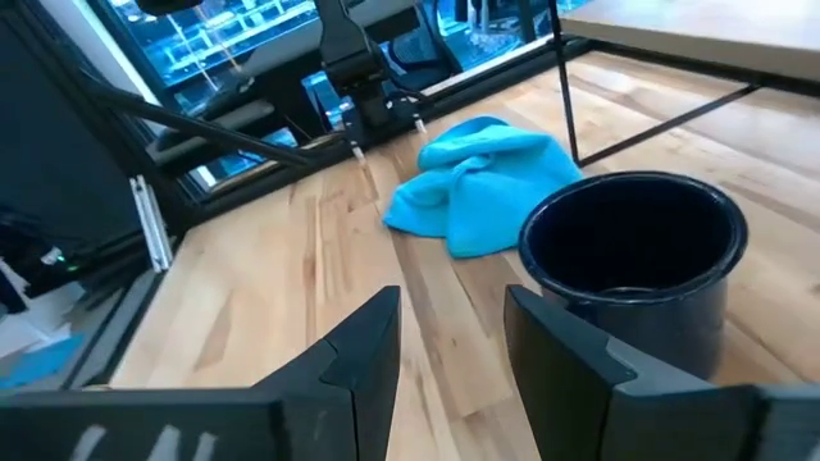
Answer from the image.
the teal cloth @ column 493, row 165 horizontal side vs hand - right
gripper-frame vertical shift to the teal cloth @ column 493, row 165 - 3.7 centimeters down
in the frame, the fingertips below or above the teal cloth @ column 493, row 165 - below
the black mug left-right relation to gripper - right
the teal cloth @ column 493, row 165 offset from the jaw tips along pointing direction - 35.7 centimeters
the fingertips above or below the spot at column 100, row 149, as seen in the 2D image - below
